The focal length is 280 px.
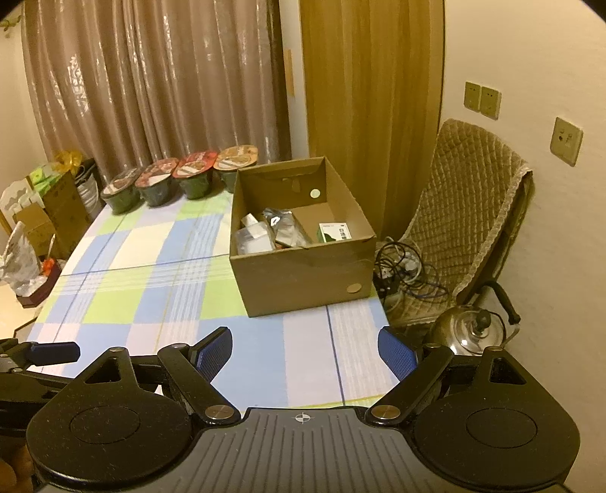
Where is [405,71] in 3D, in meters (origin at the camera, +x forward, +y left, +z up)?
(0.759, -0.353, 0.647)

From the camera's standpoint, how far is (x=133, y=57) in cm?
111.3

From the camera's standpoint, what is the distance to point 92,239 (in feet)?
2.299

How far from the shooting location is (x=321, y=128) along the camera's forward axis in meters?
0.881

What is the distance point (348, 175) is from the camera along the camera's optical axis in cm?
101.0

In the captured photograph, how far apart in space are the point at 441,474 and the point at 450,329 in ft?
2.216

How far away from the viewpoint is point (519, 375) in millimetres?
62

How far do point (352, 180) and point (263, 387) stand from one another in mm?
852

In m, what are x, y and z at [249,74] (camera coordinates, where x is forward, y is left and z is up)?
(1.382, 0.306, 1.099)

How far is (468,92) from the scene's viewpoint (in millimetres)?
670

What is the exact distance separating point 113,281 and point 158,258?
0.128 m

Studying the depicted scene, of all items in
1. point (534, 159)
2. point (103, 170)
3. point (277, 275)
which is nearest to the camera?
point (277, 275)

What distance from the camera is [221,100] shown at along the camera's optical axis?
147.9cm

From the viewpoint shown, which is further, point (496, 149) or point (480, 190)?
point (480, 190)

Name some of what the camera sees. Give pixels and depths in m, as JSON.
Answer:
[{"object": "green-and-white carton", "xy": [335, 232], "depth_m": 0.534}, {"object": "silver foil pouch", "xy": [284, 224], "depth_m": 0.530}, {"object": "steel kettle", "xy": [468, 330], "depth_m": 0.575}, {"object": "brown cardboard box", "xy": [303, 273], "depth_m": 0.418}, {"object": "quilted chair", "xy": [470, 212], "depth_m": 0.726}, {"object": "white packet", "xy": [254, 237], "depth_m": 0.484}]

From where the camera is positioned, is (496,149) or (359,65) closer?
(496,149)

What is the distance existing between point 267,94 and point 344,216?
131.5cm

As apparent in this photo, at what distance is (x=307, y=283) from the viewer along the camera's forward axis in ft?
1.425
